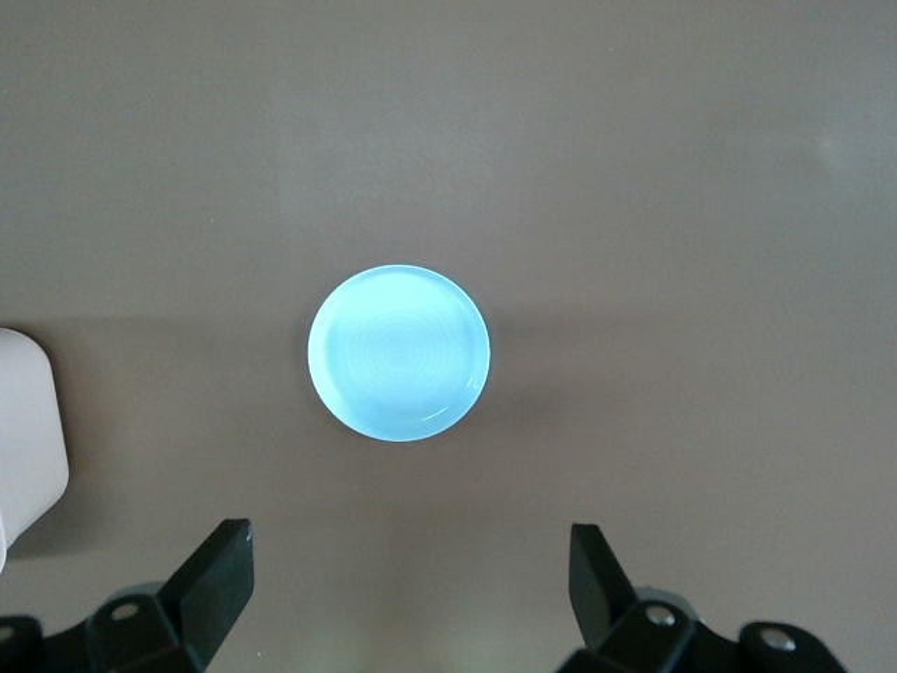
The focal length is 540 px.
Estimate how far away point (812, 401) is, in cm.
61.4
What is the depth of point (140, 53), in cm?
50.0
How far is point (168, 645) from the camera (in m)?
0.098
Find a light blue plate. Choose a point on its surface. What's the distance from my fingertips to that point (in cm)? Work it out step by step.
Where the fingertips would meet: at (416, 536), depth ≈ 16.4 cm
Light blue plate: at (400, 337), depth ≈ 56.5 cm
Forward = object depth - fingertip depth = 56.5 - 16.4 = 40.1 cm
Right of the fingertips ≈ -4.3 cm
Down from the fingertips ≈ -6.1 cm
Total distance = √(forward² + right² + down²) = √(40.1² + (-4.3)² + (-6.1)²) = 40.8 cm
